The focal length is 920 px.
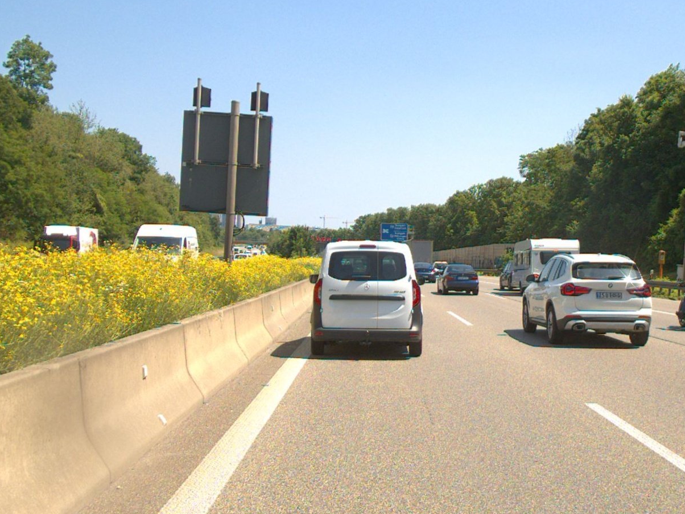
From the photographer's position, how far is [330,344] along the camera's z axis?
47.6ft

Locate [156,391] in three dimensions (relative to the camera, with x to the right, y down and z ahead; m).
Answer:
(-1.63, 1.13, 8.21)

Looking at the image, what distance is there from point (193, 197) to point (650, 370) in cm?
1020

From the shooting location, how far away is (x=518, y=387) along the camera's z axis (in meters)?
11.2

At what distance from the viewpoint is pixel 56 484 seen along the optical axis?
531 centimetres

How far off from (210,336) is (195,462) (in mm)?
4145

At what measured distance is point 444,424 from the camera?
8642mm

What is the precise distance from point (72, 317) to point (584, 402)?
5.71 meters

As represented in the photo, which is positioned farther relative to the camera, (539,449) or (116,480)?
(539,449)

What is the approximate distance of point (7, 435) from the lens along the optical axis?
4.89m

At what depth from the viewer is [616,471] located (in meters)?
6.67

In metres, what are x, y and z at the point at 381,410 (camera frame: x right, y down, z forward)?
(0.40, 1.50, 9.41)

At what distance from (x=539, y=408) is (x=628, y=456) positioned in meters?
2.34

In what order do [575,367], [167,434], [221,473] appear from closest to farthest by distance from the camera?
[221,473], [167,434], [575,367]

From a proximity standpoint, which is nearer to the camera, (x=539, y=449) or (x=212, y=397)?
(x=539, y=449)

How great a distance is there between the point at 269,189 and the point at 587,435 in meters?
12.2

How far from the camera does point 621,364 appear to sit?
13.7 meters

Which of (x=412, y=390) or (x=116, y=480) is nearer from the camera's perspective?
(x=116, y=480)

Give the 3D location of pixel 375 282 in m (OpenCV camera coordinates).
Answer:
(0.50, 0.37, 13.96)

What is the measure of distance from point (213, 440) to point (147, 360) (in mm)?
861

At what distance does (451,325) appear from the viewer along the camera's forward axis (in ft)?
72.0

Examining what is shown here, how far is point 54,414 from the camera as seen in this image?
18.7 ft

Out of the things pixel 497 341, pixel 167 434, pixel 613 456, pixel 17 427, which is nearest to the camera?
pixel 17 427
